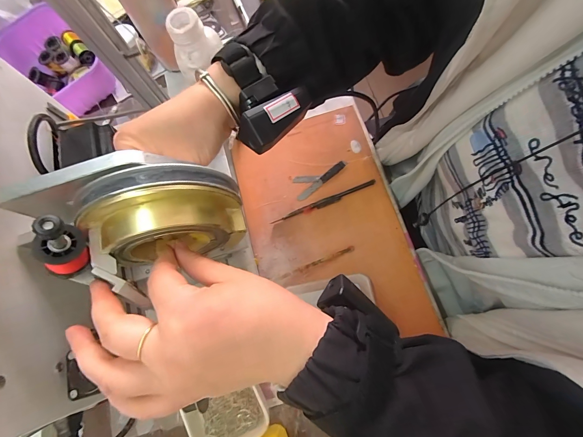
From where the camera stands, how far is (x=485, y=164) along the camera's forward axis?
9.20 inches

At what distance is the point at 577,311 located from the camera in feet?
0.620

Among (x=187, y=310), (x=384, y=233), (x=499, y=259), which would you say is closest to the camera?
(x=187, y=310)

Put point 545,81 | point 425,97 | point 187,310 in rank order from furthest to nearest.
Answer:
point 425,97 → point 545,81 → point 187,310

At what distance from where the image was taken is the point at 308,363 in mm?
178

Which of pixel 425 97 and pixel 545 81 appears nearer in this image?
pixel 545 81

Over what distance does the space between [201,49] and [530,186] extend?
14.67 inches

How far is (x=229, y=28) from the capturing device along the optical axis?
489 millimetres

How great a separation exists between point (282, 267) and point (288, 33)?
0.813ft

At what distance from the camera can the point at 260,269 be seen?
0.368 m

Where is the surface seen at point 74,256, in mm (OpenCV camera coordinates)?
(-141, 24, 190)

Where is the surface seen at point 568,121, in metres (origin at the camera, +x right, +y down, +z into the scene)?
(0.176, -0.061, 0.185)

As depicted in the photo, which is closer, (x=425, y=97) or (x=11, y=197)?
(x=11, y=197)

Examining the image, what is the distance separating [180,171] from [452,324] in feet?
1.119

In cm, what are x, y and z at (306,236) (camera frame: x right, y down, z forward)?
(1.9, 2.3, 37.4)

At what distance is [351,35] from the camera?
0.261 meters

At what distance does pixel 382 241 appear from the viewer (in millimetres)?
363

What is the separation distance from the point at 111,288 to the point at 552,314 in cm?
30.7

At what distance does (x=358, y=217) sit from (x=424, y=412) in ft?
0.761

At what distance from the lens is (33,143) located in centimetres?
26.7

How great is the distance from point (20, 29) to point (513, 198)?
70.6cm

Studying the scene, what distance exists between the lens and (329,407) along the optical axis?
18.2cm

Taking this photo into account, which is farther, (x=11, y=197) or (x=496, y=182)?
(x=496, y=182)
